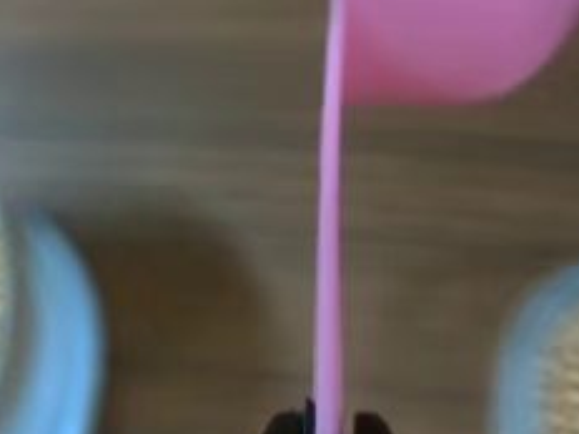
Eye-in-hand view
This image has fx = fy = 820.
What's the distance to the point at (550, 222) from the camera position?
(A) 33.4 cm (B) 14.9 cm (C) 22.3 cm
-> (A)
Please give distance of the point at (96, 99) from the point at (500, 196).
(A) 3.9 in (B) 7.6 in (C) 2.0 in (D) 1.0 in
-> (B)
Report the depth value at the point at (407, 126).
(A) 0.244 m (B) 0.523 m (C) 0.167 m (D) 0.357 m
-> (D)
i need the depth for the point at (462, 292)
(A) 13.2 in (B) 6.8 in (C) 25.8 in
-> (A)
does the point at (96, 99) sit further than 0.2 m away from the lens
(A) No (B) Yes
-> (B)
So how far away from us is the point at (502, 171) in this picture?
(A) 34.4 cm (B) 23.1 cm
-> (A)
